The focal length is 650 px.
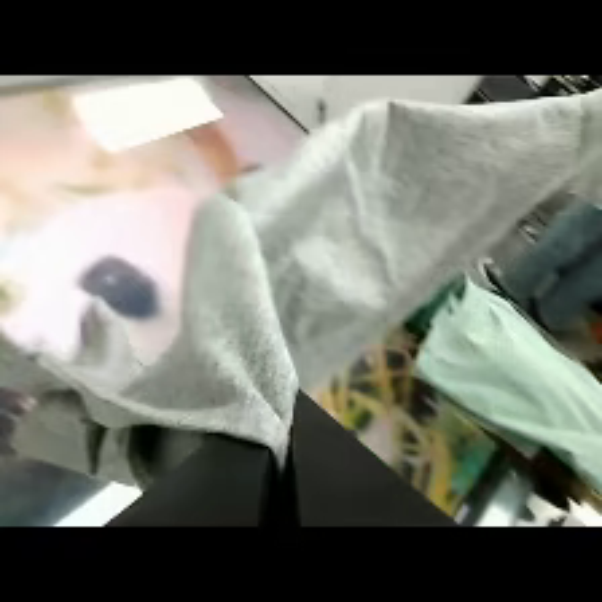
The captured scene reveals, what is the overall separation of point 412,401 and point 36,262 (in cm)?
55.3

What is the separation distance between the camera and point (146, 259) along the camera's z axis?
0.896 meters

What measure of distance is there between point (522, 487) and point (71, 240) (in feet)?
2.373

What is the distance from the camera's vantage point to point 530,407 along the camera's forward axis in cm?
92.2

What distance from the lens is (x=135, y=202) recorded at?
955mm

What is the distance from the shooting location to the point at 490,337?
95.3 centimetres

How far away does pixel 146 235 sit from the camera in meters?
0.923

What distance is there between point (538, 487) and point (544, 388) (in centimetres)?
14.8

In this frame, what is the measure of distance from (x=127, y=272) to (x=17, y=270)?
0.455 ft

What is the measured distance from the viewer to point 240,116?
121.4 cm

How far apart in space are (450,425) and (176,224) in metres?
0.503

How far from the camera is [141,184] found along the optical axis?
0.985 metres

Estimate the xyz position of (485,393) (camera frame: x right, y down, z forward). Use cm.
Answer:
(29.4, 11.9, 92.8)

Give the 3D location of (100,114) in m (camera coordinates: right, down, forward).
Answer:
(-0.293, -0.322, 1.052)

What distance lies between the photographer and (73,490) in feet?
2.157

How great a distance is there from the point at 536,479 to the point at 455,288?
1.011 feet

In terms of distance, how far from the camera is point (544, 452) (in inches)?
37.71

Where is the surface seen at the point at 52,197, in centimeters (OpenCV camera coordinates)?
(-31.6, -15.8, 89.5)
